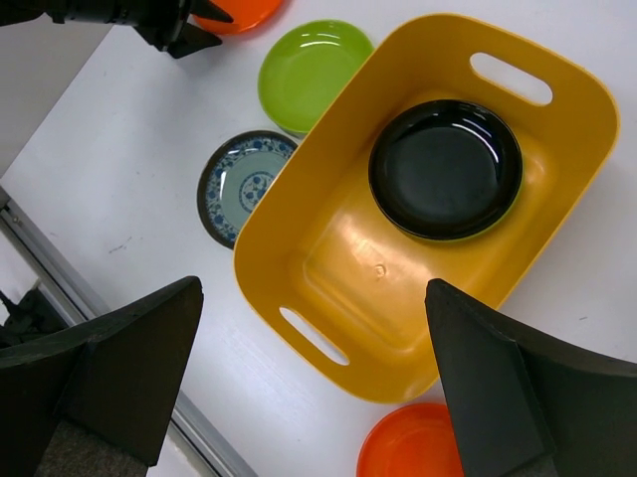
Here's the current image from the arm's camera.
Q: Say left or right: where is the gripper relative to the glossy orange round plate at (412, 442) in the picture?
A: Left.
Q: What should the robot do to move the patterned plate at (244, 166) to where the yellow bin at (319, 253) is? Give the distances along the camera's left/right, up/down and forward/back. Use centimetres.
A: Right: 9.5 centimeters, down: 10.7 centimeters and back: 4.6 centimeters.
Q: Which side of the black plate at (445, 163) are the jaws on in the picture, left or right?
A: Left.
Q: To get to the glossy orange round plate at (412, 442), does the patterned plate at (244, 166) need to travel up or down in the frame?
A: Down.
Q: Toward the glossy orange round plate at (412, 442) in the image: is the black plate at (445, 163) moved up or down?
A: Down.
